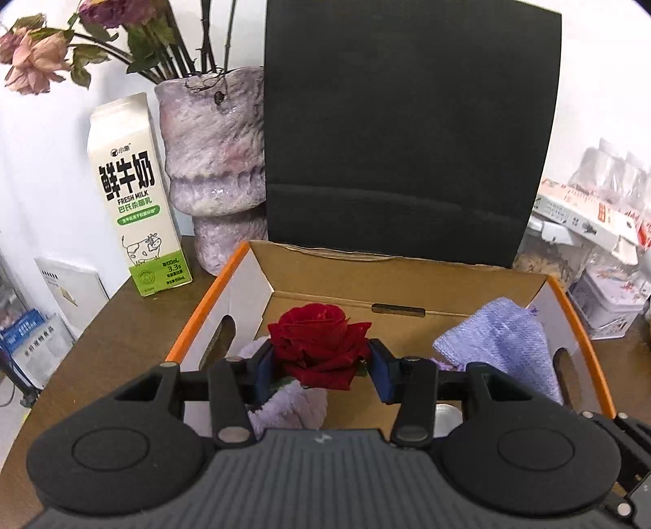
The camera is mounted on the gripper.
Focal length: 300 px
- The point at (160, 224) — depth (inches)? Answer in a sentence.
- Along the camera's viewing axis, the point at (160, 224) is 11.9 inches out.
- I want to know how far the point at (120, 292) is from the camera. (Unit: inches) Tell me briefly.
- The depth of the point at (120, 292) is 13.5 inches.
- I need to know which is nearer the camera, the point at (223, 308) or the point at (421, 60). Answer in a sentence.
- Between the point at (223, 308) and the point at (421, 60), the lens is nearest to the point at (421, 60).
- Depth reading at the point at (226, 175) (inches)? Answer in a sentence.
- The camera is separated from the point at (226, 175) by 10.9 inches.
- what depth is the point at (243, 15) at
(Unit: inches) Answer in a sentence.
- The distance between the lens and the point at (243, 15) is 10.3 inches.
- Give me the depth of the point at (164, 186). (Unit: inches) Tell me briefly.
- The depth of the point at (164, 186) is 11.4 inches.
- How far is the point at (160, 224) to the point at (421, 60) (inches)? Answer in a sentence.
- A straight line from the point at (160, 224) to the point at (421, 60) would be 12.0 inches long.
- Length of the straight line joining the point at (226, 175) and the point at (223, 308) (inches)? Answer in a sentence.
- The direct distance between the point at (226, 175) and the point at (223, 308) works out to 5.1 inches.
